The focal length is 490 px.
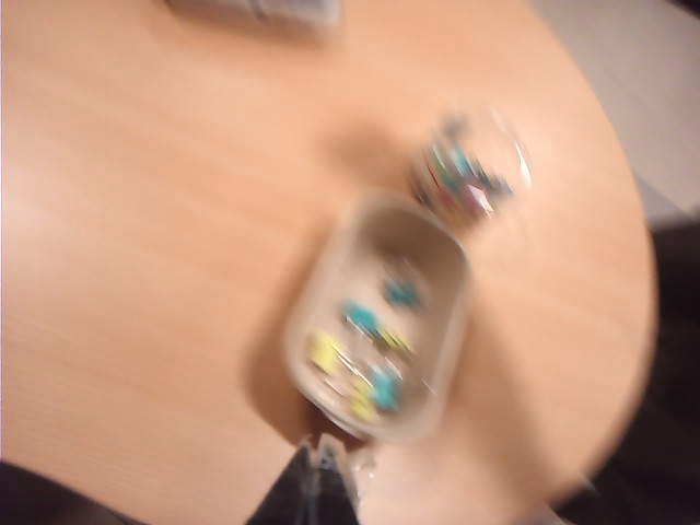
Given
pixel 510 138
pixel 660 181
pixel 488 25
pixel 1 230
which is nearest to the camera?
pixel 1 230

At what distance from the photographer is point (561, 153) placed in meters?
0.601

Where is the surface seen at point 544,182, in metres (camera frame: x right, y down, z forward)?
(0.211, -0.093, 0.569)

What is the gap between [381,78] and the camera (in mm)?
543

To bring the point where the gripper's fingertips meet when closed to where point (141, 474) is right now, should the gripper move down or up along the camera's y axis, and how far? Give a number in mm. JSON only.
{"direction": "down", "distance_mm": 96}

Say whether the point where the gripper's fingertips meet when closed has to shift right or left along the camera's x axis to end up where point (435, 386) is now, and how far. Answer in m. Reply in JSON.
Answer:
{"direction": "right", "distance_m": 0.064}

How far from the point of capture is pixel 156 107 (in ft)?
1.402

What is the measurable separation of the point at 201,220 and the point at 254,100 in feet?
0.458

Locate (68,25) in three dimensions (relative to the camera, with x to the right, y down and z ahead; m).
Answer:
(-0.250, -0.205, 0.427)

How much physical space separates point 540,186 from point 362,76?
0.767 feet

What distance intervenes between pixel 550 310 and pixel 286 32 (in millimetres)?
382

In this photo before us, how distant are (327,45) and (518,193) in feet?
0.857

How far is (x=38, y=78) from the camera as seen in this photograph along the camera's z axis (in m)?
0.399

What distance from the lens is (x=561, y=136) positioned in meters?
0.615

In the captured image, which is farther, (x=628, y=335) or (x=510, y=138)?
(x=510, y=138)

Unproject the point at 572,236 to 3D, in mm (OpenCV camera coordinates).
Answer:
(235, -30, 549)

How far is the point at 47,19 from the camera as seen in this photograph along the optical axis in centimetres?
42.2

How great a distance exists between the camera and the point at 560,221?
55.2cm

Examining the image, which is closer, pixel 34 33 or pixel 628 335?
pixel 34 33

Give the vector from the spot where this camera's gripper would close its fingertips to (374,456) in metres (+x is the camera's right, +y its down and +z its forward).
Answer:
(0.021, 0.106, 0.276)

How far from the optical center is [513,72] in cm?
63.4

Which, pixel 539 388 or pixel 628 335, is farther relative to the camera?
pixel 628 335

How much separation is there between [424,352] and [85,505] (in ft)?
0.827

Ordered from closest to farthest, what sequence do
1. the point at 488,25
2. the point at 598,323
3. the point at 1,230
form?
the point at 1,230 < the point at 598,323 < the point at 488,25

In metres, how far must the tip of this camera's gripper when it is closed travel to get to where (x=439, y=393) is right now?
0.273

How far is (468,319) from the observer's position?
0.453 m

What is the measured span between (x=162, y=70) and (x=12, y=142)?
13.8 cm
